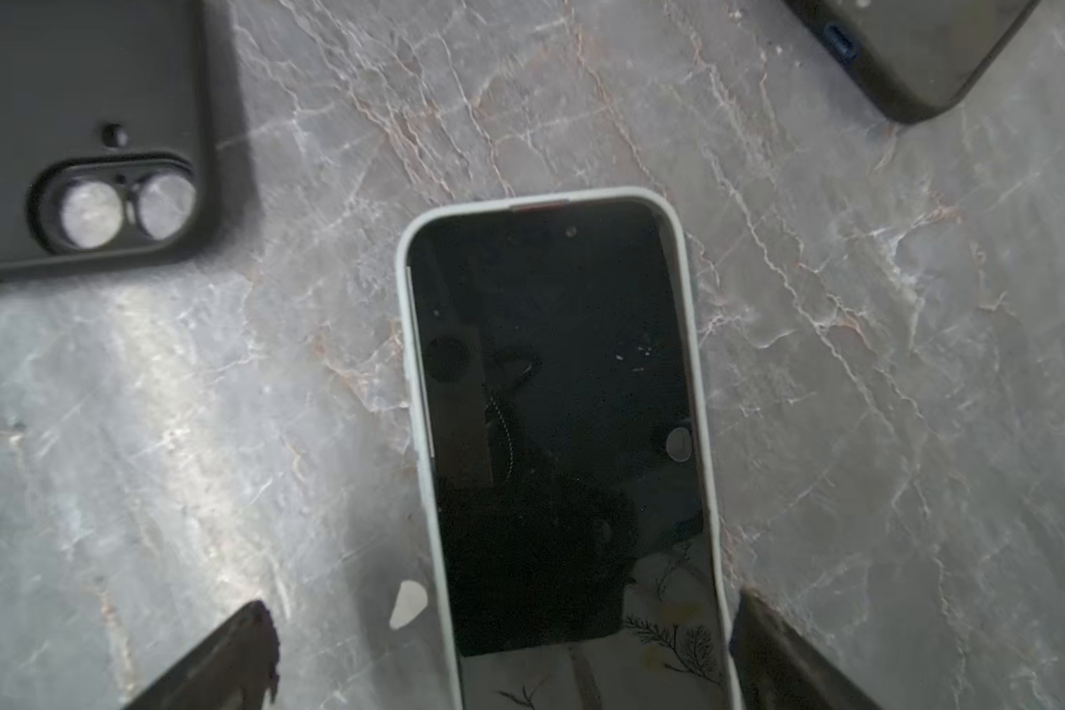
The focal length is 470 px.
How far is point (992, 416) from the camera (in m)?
0.15
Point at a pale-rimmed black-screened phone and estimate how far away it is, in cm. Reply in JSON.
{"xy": [559, 429], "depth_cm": 12.5}
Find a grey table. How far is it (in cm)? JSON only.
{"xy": [102, 429], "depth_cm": 11.6}
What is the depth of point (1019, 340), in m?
0.15
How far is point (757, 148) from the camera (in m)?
0.14
